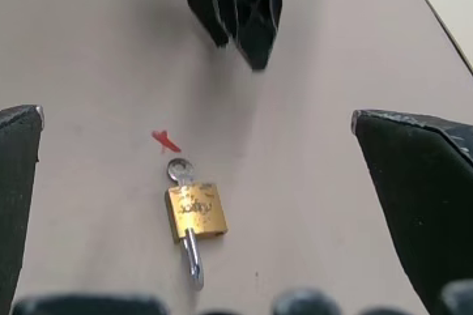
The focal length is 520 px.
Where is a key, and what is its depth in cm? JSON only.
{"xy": [192, 201], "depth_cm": 22.5}
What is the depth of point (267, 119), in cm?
26.3
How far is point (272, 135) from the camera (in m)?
0.26
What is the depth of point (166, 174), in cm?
23.3
